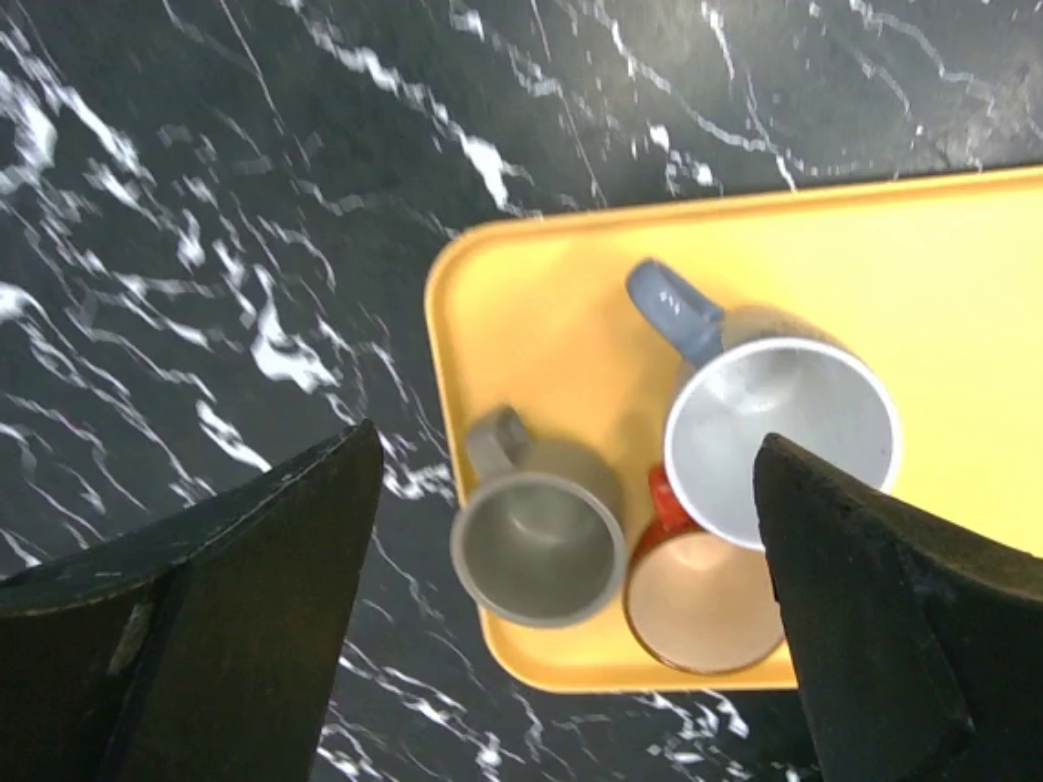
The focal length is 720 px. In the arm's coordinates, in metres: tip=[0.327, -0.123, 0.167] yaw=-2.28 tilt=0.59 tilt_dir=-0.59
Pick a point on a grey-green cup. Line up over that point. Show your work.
Grey-green cup: at (537, 539)
Going straight down, the gripper lands at: (598, 292)
Error right in the image ≈ -0.025 m
Error up in the image ≈ -0.108 m
Image right, in the arm's axes = (cos(yaw), sin(yaw)) = (cos(-2.28), sin(-2.28)) = (-0.651, -0.759)
Image up, in the arm's axes = (-sin(yaw), cos(yaw)) = (0.759, -0.651)
Move = error right * image right + error up * image up = -0.025 * (-0.651, -0.759) + (-0.108) * (0.759, -0.651) = (-0.066, 0.089) m
Goal = tip + move = (0.327, -0.123) + (-0.066, 0.089) = (0.261, -0.034) m
Length of the move = sqrt((-0.066)^2 + 0.089^2) = 0.111 m
Lined up already (within 0.02 m)? 0.111 >= 0.02, so no
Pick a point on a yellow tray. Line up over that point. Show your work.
Yellow tray: at (1005, 298)
Going straight down, the gripper lands at: (598, 292)
Error right in the image ≈ 0.158 m
Error up in the image ≈ 0.001 m
Image right, in the arm's axes = (cos(yaw), sin(yaw)) = (cos(-2.28), sin(-2.28)) = (-0.651, -0.759)
Image up, in the arm's axes = (-sin(yaw), cos(yaw)) = (0.759, -0.651)
Move = error right * image right + error up * image up = 0.158 * (-0.651, -0.759) + 0.001 * (0.759, -0.651) = (-0.102, -0.121) m
Goal = tip + move = (0.327, -0.123) + (-0.102, -0.121) = (0.225, -0.244) m
Length of the move = sqrt((-0.102)^2 + (-0.121)^2) = 0.158 m
Lined up already (within 0.02 m)? 0.158 >= 0.02, so no
